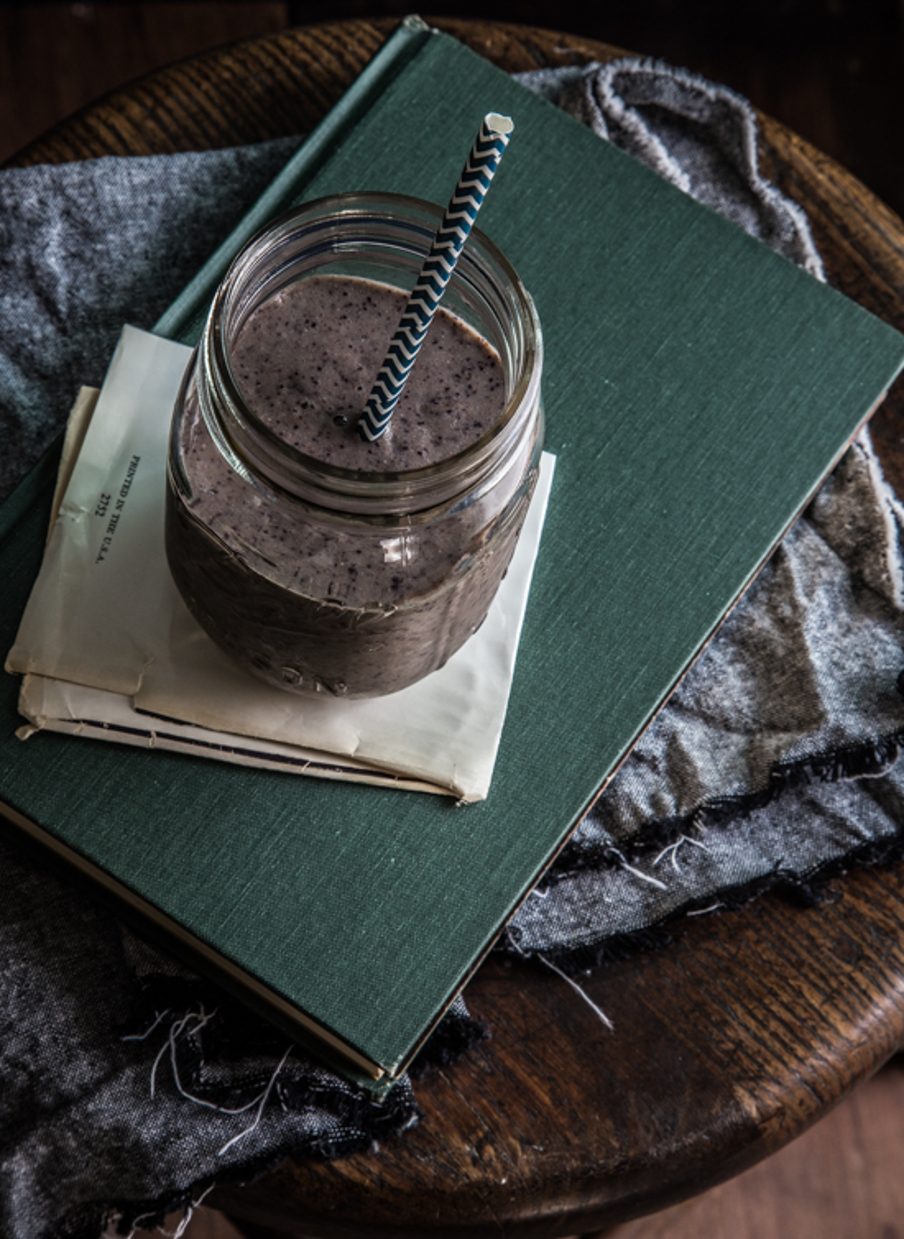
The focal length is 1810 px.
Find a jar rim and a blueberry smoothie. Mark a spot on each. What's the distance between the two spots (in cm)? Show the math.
Jar rim: at (339, 474), depth: about 34.3 cm
Blueberry smoothie: at (324, 556), depth: about 36.7 cm
Difference across the image: about 1.5 cm
Depth difference = 36.7 - 34.3 = 2.4 cm
Straight-line distance = sqrt(difference across the image^2 + depth difference^2) = sqrt(1.5^2 + 2.4^2) = 2.8 cm
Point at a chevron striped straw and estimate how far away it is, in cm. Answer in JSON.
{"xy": [434, 273], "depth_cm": 34.2}
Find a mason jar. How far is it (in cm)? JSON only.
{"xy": [329, 520], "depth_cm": 35.6}
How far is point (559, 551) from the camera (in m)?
0.459
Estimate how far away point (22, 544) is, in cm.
44.0
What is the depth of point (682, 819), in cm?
46.7
